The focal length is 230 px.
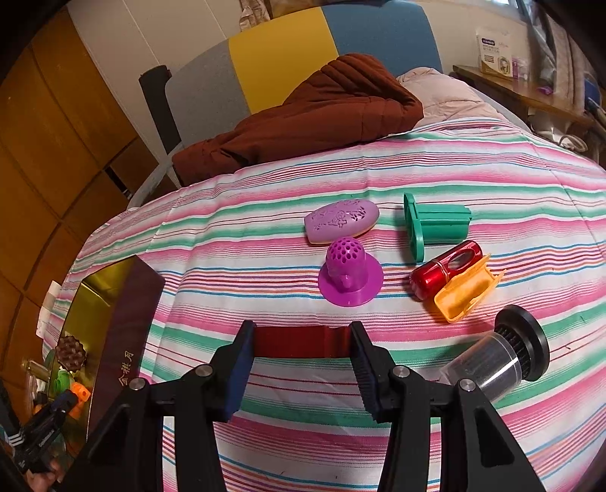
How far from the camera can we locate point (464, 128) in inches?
11.08

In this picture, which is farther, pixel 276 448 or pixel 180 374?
pixel 180 374

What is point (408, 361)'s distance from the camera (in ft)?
0.464

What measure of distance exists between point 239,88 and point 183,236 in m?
0.707

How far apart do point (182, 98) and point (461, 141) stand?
3.337 feet

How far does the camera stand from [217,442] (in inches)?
5.31

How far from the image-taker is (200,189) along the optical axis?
1.298 ft

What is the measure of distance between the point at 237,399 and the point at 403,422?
5.8 cm

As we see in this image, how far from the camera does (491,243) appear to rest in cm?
16.7

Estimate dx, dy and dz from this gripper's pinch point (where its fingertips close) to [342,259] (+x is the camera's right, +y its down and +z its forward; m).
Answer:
(0.028, -0.040, 0.035)

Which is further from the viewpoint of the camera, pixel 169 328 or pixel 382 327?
pixel 169 328

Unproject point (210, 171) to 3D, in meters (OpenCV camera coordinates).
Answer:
(-0.178, -0.182, 0.407)

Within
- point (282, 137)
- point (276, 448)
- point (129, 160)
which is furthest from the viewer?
point (129, 160)

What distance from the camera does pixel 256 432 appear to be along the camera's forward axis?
136 mm

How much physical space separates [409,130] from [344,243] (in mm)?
248

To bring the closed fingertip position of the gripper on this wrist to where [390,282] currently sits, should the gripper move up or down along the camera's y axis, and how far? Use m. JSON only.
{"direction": "up", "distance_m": 0.021}

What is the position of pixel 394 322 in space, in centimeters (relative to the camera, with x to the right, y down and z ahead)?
(6.9, 4.4, 16.2)

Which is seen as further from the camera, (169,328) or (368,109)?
(368,109)

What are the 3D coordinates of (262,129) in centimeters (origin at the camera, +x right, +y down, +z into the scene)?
(-6.6, -22.9, 34.3)

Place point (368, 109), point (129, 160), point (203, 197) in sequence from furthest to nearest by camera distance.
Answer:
1. point (129, 160)
2. point (203, 197)
3. point (368, 109)

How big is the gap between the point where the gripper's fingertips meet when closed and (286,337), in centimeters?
2.4

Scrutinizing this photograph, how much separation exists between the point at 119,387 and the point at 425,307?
30.4 centimetres

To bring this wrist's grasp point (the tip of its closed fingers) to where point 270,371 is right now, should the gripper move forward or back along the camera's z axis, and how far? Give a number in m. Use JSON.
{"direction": "forward", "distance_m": 0.036}

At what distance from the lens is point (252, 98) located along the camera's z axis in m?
0.699

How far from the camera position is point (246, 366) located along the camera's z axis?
0.094 meters

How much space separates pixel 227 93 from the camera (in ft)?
2.235

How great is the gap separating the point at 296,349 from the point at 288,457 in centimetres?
9.5
